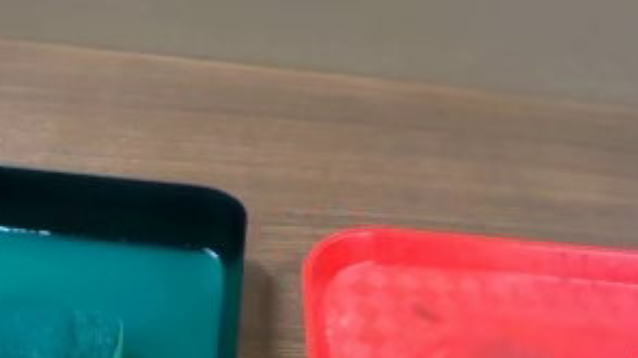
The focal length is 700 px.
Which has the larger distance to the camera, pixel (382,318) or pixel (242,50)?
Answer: It would be pixel (242,50).
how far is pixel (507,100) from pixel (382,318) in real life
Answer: Somewhere around 0.328 m.
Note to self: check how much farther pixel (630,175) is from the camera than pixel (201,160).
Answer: Pixel (630,175) is farther by 0.073 m.
